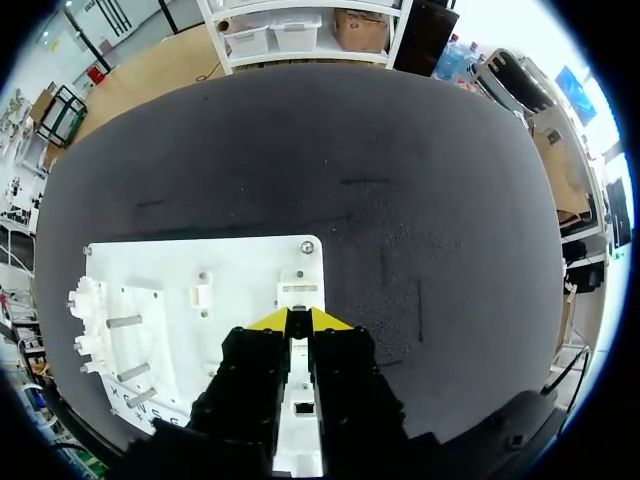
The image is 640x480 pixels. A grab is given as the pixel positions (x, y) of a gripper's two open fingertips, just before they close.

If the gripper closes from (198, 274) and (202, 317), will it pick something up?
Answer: Yes

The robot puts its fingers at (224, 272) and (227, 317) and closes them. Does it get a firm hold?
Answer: No

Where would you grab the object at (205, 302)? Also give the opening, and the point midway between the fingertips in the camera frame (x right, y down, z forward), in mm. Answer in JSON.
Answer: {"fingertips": [[186, 294], [220, 296]], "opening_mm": 33, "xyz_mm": [-82, 49, 147]}

